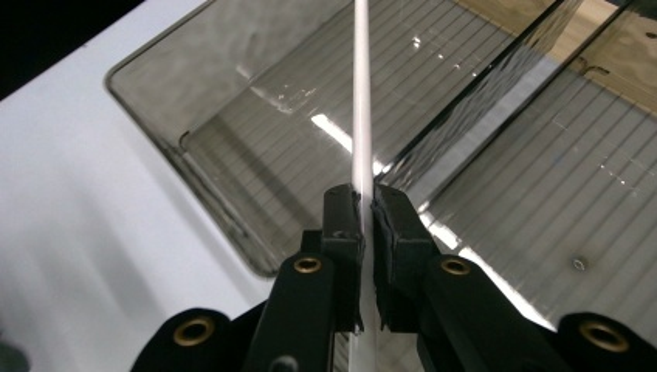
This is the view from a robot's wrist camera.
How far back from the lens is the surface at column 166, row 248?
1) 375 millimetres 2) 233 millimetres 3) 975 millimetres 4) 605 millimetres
2

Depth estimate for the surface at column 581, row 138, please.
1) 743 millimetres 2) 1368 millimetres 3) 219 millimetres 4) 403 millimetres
3

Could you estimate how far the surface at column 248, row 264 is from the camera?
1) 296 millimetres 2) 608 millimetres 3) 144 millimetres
3

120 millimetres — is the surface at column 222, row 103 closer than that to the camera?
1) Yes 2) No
2

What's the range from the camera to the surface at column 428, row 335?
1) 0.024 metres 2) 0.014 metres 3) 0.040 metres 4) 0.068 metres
4

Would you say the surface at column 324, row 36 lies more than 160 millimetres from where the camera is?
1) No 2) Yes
2

